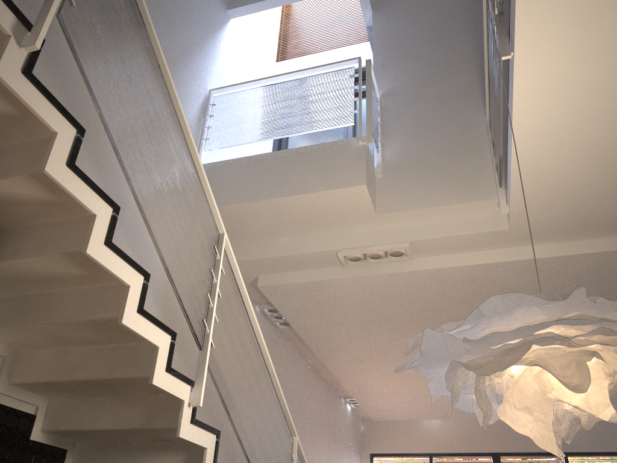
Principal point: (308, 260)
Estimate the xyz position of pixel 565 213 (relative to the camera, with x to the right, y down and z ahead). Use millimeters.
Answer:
(1997, -371, 4146)

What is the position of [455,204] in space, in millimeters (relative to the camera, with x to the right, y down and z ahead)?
(1222, -468, 4444)

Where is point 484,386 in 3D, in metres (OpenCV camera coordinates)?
(0.63, 0.45, 1.91)

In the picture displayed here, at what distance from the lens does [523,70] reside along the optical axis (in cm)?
298

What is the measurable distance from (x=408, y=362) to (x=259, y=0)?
204 inches

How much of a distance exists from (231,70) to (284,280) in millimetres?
2544

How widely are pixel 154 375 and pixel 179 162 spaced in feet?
3.48

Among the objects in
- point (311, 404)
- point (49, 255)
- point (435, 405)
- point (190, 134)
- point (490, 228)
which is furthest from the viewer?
point (435, 405)

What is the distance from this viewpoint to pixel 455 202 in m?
4.45

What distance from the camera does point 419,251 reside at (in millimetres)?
4750

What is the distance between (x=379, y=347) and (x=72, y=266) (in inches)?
190

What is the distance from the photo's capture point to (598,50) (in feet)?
9.32

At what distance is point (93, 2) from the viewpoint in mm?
2163

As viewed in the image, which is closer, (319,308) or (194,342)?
(194,342)

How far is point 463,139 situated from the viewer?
15.5 ft

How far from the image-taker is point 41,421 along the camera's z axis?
2.84 meters

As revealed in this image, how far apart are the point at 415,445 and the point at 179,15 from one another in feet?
26.9

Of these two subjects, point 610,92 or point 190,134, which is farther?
point 610,92

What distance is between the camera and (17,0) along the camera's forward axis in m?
3.04

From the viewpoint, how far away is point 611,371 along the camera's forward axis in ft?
5.97

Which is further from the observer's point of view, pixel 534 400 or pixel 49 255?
pixel 49 255

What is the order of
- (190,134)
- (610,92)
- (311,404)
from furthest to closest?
(311,404) > (610,92) > (190,134)

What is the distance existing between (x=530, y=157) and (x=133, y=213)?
2815mm
